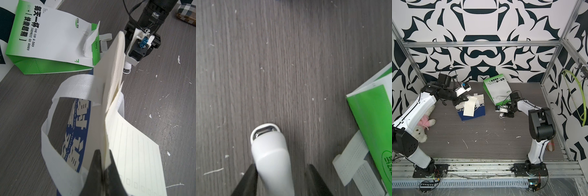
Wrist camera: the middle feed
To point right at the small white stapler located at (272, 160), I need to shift 0.9 cm to the left and 2.0 cm up.
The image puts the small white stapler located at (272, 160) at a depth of 7.9 cm.
